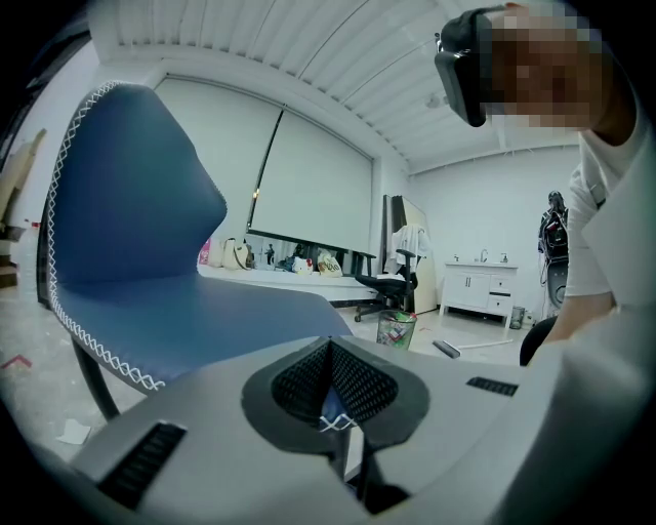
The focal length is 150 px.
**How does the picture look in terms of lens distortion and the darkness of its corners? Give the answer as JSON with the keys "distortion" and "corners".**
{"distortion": "strong fisheye curve", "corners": "dark"}

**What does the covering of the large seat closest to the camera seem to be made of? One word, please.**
Leather

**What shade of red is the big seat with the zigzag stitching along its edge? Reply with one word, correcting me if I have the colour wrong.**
Blue

**Pixel (364,201): more than 1.2 m from the lens or not? Yes or no?**
yes

**What's farther from the viewpoint: pixel (346,179) or the black office chair at (395,283)?**
Pixel (346,179) is more distant.

**Which is further into the scene, pixel (356,205) or pixel (315,200)?**
I think pixel (356,205).

